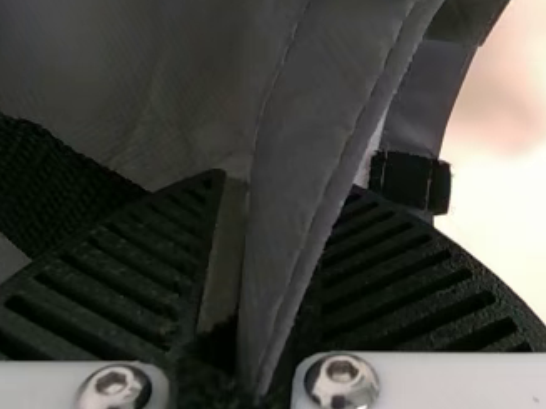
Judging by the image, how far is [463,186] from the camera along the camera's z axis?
1.284 feet

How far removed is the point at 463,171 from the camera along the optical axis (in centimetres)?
39.3

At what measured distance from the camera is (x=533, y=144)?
1.348 feet

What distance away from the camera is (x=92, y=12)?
0.243 m

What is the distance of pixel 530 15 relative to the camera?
0.433m
